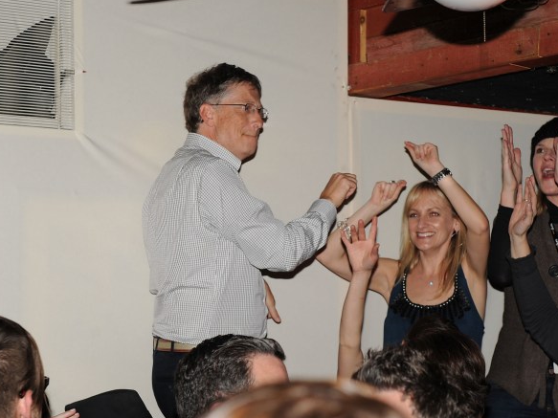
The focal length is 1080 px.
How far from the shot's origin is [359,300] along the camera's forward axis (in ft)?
15.2

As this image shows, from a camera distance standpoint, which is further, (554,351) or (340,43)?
(340,43)

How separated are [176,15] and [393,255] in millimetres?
1449

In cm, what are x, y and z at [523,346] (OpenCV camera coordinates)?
(95, 54, 415)

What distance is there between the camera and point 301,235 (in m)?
4.14

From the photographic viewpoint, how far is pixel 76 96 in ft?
14.3

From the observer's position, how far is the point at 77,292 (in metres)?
4.28

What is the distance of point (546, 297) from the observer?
12.4 feet

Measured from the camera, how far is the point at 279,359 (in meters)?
2.89

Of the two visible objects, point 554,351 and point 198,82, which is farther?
point 198,82

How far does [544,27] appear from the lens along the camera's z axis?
4306 mm

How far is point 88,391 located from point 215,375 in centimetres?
158

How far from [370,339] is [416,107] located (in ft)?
3.73

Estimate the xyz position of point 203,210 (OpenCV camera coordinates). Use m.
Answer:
(-0.28, 0.01, 4.09)

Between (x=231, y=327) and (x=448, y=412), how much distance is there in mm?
1680

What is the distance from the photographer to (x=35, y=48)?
430cm

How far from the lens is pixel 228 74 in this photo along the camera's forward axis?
427cm

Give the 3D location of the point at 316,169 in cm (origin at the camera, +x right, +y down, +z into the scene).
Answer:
(17, -18, 485)

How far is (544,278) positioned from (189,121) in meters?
1.54

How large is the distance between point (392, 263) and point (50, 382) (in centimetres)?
159
